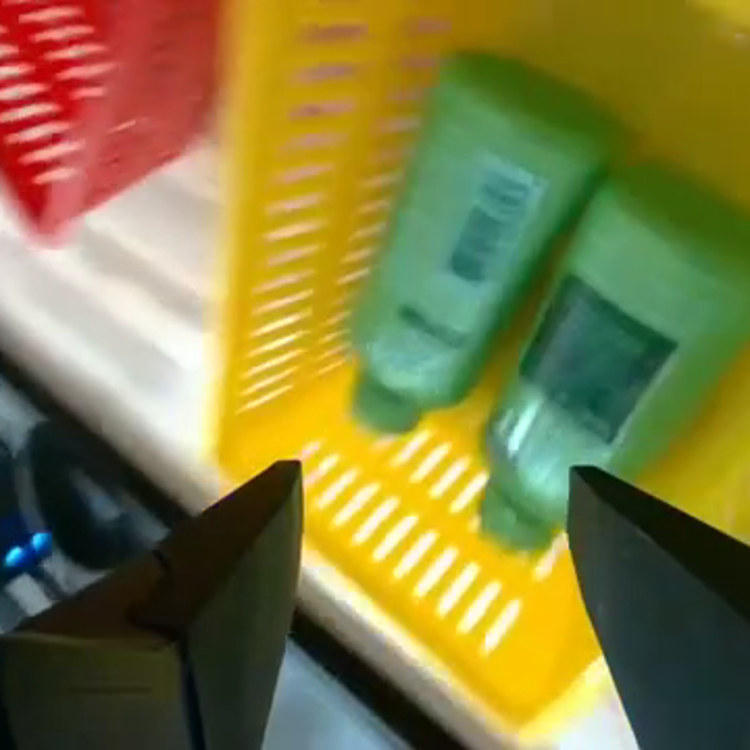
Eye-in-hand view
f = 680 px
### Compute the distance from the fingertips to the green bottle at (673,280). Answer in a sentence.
The green bottle at (673,280) is located 5.2 centimeters from the end effector's fingertips.

